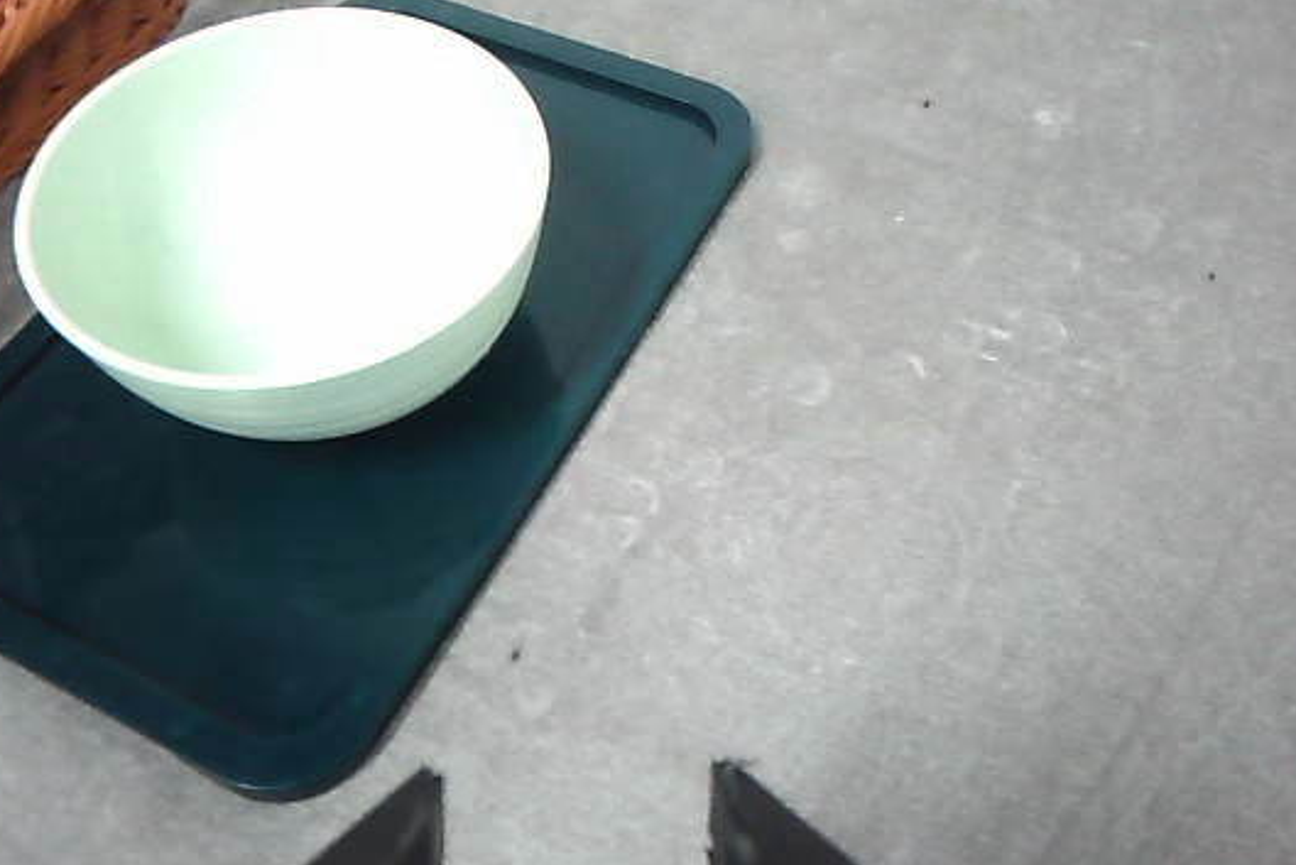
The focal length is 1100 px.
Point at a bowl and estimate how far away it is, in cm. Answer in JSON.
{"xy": [275, 221], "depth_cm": 32.5}
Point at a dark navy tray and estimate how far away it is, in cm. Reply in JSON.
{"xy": [248, 599], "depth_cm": 28.5}
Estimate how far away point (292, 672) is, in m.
0.274
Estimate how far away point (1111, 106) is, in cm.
36.9
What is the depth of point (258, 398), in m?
0.249
